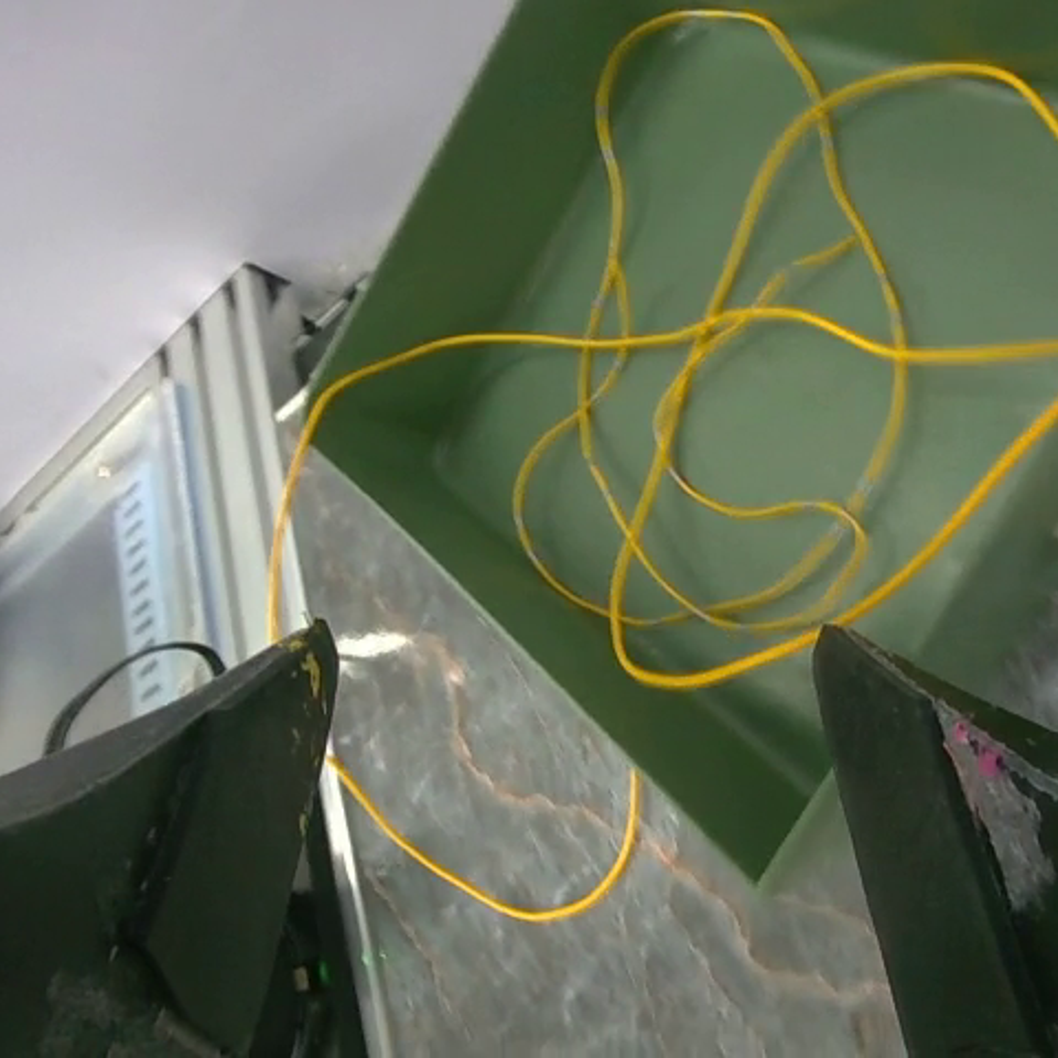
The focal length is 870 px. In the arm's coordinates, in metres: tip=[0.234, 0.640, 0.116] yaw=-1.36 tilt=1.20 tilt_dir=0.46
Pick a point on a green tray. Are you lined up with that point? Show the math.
Green tray: pixel (1003, 252)
Spot straight below the gripper: (776, 687)
Error right in the image ≈ 0.069 m
Error up in the image ≈ 0.101 m
Image right, in the arm's axes = (cos(yaw), sin(yaw)) = (cos(-1.36), sin(-1.36)) = (0.209, -0.978)
Image up, in the arm's axes = (-sin(yaw), cos(yaw)) = (0.978, 0.209)
Move = error right · image right + error up · image up = 0.069 · (0.209, -0.978) + 0.101 · (0.978, 0.209) = (0.113, -0.046) m
Goal = tip + move = (0.234, 0.640) + (0.113, -0.046) = (0.347, 0.594) m
Length of the move = √(0.113² + (-0.046)²) = 0.122 m
Lined up (within 0.02 m)? 0.122 ≥ 0.02, so no
